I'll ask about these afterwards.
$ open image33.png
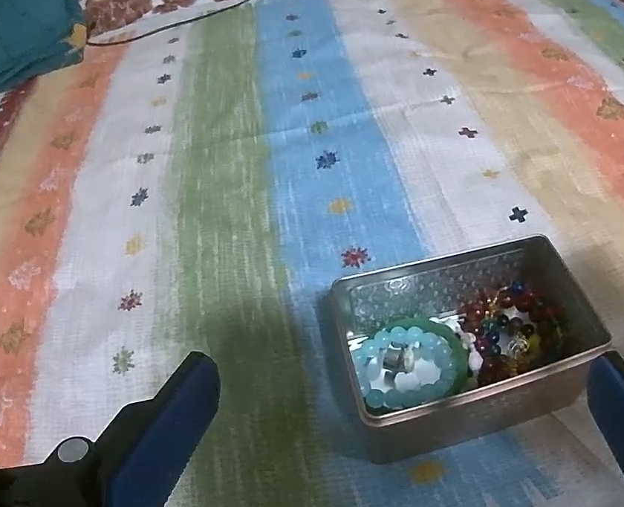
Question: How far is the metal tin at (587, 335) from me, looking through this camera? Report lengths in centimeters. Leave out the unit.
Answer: 22.5

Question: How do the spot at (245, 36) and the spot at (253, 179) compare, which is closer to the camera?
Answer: spot at (253, 179)

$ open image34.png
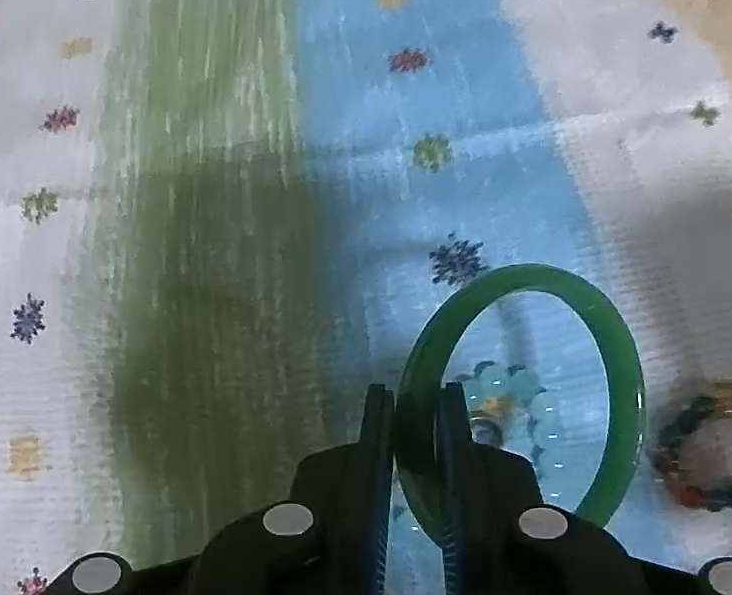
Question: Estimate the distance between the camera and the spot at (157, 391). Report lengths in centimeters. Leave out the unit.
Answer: 23.0

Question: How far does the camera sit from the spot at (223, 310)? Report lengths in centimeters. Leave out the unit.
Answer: 24.6

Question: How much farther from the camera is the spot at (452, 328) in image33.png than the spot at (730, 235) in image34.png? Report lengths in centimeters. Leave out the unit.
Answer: 5.3

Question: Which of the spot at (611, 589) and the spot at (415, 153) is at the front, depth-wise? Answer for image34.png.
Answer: spot at (611, 589)

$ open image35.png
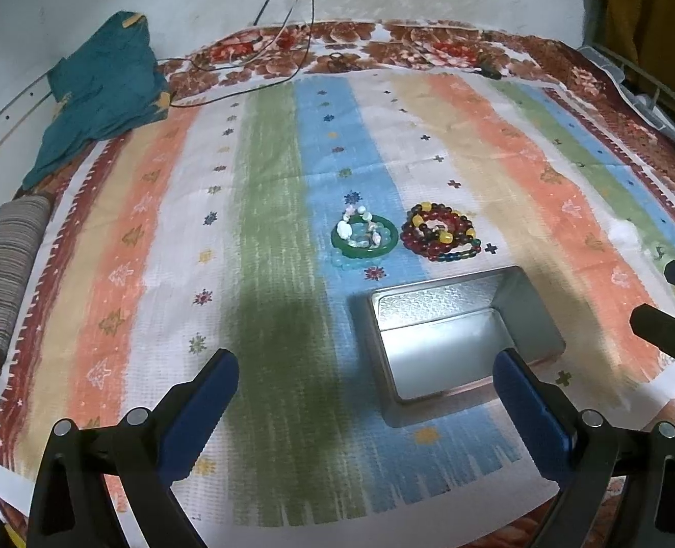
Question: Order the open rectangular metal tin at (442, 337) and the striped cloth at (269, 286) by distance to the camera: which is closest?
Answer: open rectangular metal tin

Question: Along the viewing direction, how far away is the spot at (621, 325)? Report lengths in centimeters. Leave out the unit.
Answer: 25.3

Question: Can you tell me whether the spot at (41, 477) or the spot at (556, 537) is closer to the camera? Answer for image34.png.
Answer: spot at (556, 537)

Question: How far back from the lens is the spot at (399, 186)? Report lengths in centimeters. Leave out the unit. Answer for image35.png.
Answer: 40.3

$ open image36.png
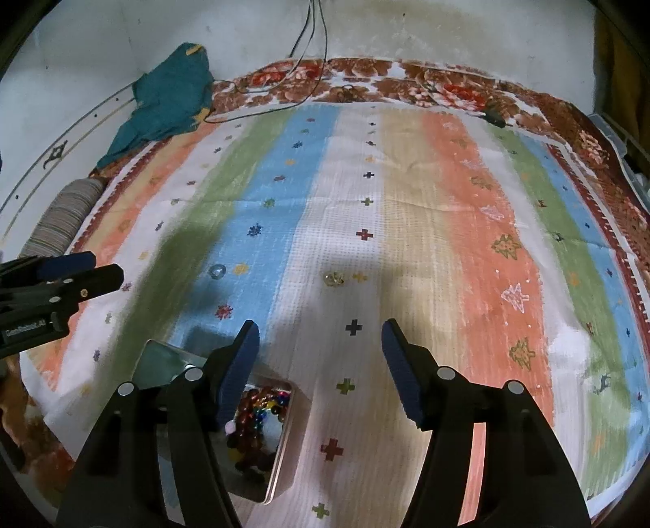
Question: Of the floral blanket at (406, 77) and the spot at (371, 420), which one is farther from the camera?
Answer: floral blanket at (406, 77)

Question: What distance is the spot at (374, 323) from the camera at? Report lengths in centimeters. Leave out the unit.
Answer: 23.3

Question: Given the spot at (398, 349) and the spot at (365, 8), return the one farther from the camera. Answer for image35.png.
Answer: spot at (365, 8)

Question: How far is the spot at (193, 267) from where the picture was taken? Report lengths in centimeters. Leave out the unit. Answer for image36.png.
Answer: 29.9

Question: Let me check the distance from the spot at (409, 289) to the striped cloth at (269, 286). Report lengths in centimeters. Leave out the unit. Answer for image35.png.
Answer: 14.9

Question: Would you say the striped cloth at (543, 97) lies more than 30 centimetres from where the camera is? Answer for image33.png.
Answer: Yep.

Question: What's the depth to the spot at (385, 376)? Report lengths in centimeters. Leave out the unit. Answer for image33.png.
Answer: 28.4

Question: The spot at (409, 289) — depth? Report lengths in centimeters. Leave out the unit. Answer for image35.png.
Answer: 24.0

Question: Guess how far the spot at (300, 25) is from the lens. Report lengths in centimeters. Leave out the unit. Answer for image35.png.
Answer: 77.2

